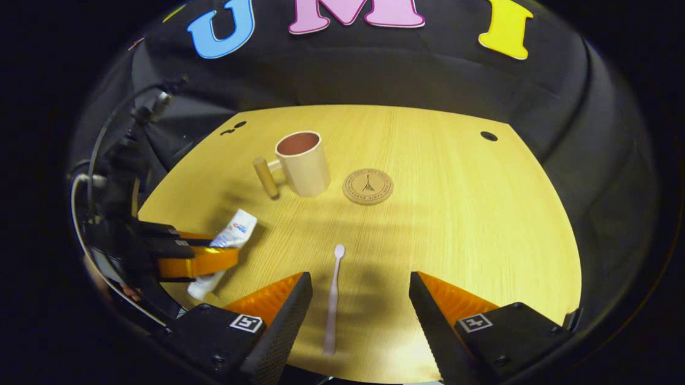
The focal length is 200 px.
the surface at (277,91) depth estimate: 58cm
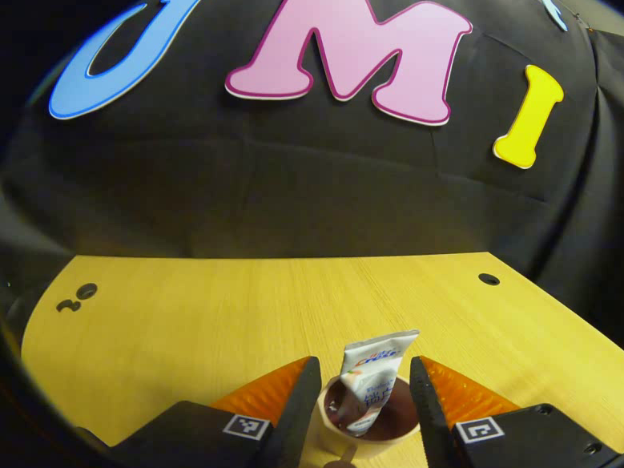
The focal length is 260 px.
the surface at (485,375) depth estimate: 23cm
